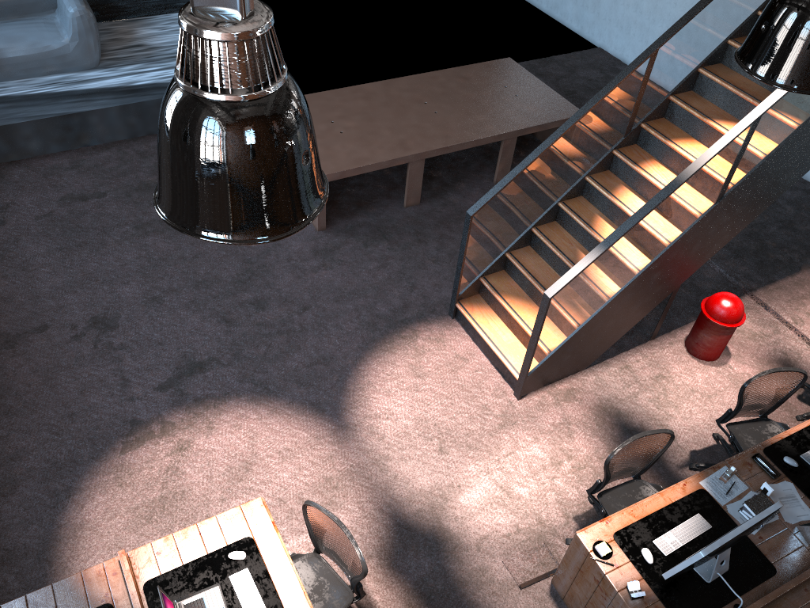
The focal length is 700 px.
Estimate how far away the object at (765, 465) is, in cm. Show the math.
Endpoints: (754, 454), (776, 478)
True span ≈ 23.9 cm
Span in pixels = √((776 − 754)² + (478 − 454)²) = 33 px
Depth = focal length × true span / span in pixels = 700 × 23.9 / 33 = 507.0 cm
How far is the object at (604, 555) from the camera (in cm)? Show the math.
Endpoints: (596, 541), (613, 566)
True span ≈ 19.7 cm
Span in pixels = √((613 − 596)² + (566 − 541)²) = 30 px
Depth = focal length × true span / span in pixels = 700 × 19.7 / 30 = 459.7 cm
